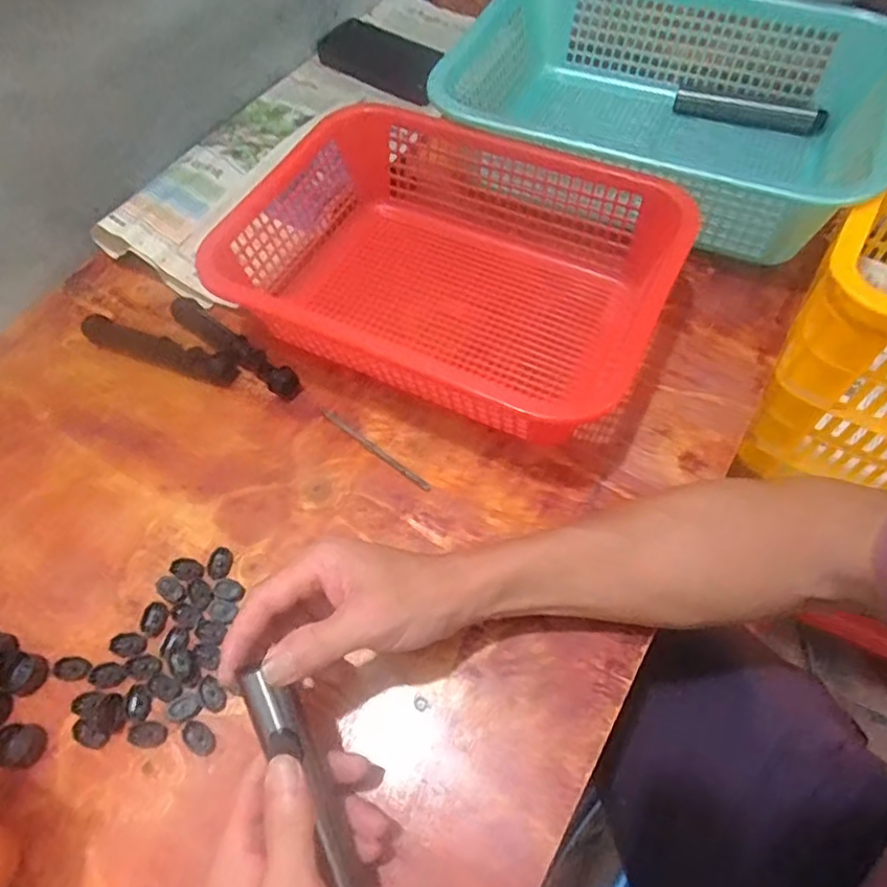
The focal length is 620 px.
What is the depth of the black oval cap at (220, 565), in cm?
43.9
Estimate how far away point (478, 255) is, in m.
0.46
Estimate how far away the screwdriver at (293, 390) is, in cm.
50.5
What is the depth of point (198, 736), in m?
0.38
